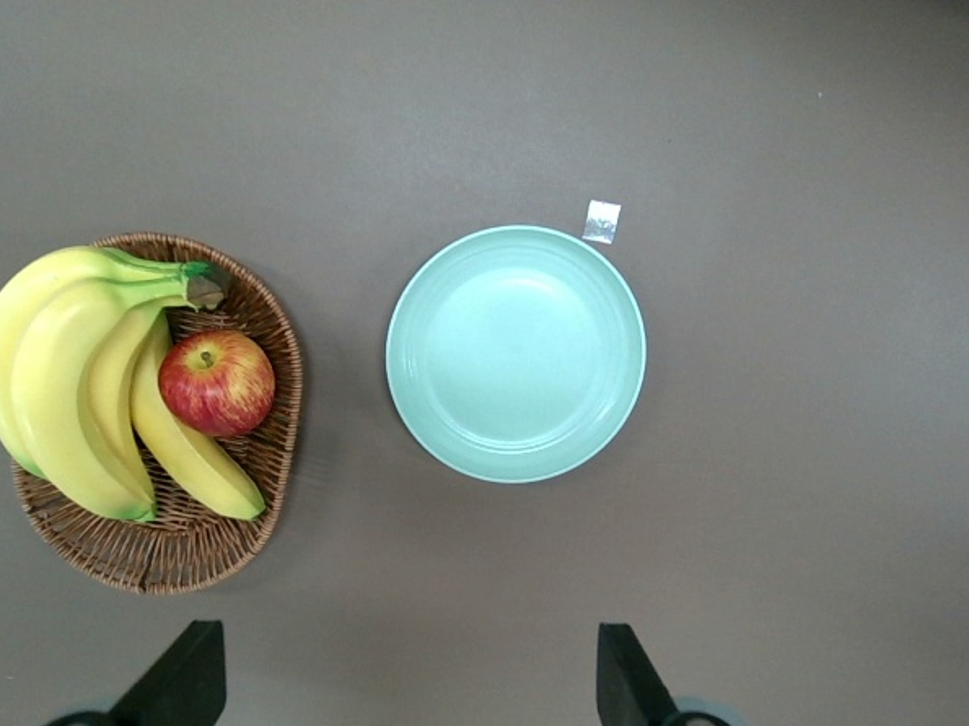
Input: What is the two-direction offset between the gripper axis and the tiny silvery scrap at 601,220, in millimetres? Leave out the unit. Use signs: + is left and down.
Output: -124, -170
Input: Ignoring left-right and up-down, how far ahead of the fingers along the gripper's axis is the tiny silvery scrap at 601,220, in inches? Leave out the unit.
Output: 13.2
